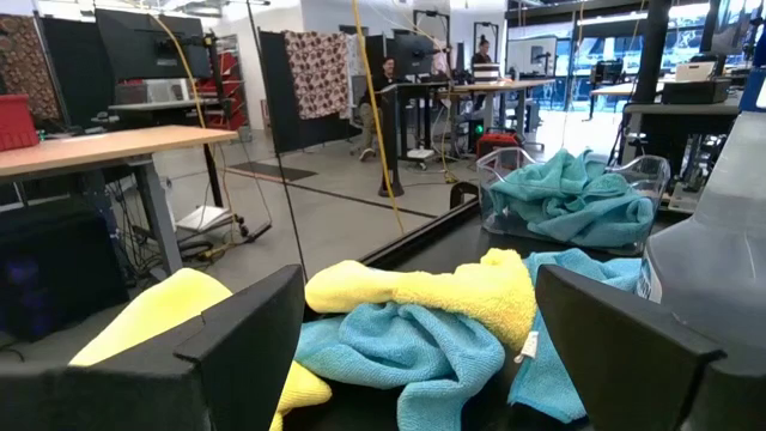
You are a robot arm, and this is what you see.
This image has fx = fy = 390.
Query: Hey, the gripper's getting a bit close to the yellow towel at x=485, y=292 — which way should it scoot sideways to back off?
Result: Left.
Query: If the gripper's fingertips can travel only 500 millimeters, is the teal towel at x=415, y=347 out of reach?
Result: No.
Query: Is 100 millimeters of forward travel enough to carry the fingertips beyond the point where they line up with the yellow towel at x=485, y=292?
Result: No.
